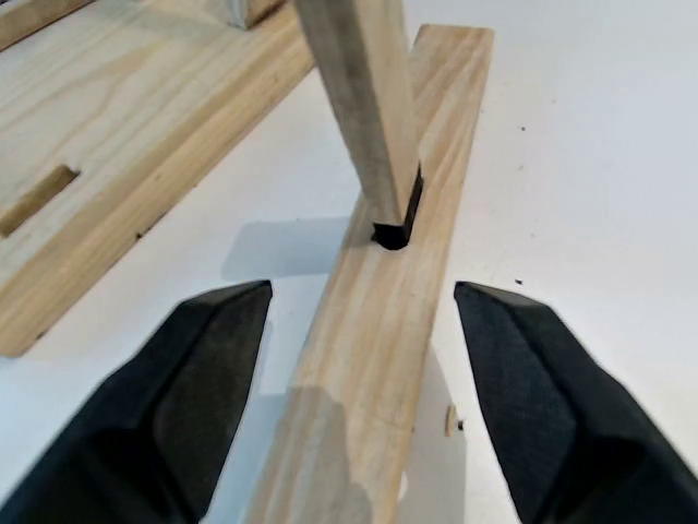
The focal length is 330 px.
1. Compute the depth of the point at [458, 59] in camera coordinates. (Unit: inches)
5.9 in
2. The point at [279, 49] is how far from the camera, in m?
0.170 m
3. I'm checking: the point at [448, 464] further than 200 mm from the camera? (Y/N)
N
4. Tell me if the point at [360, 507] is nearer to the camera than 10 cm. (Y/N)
Y
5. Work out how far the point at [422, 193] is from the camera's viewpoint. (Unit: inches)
4.6 in
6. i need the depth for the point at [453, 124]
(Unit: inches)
5.2 in
